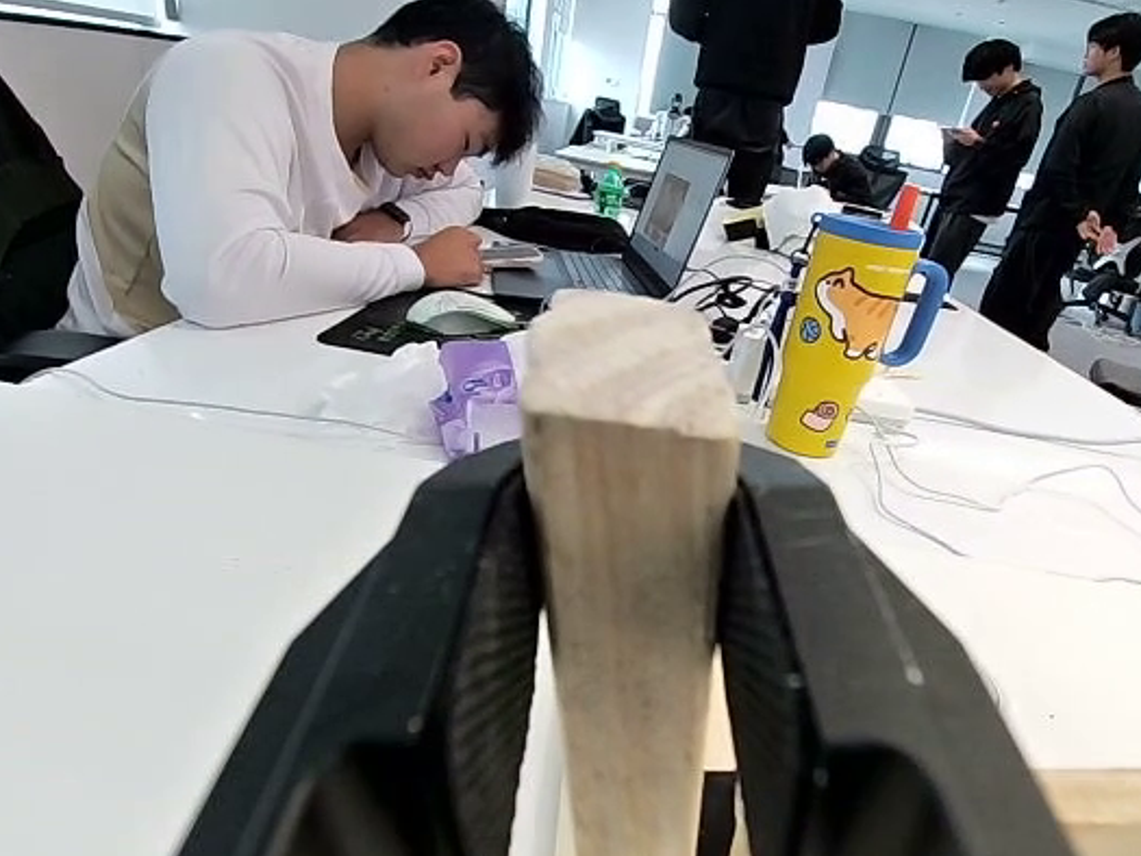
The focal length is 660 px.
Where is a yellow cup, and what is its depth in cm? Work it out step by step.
Location: (861, 266)
Edge pixels: (827, 455), (890, 227)
Size in pixels = sqrt((890 - 827)^2 + (455 - 227)^2) = 237 px
Real size ≈ 21.1 cm
Depth = focal length * real size / size in pixels = 660 * 21.1 / 237 = 58.8 cm
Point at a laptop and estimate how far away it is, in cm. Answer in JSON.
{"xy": [687, 179], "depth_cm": 100.7}
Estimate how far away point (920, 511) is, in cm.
57.9
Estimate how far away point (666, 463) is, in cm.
7.3
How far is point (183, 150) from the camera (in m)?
0.692
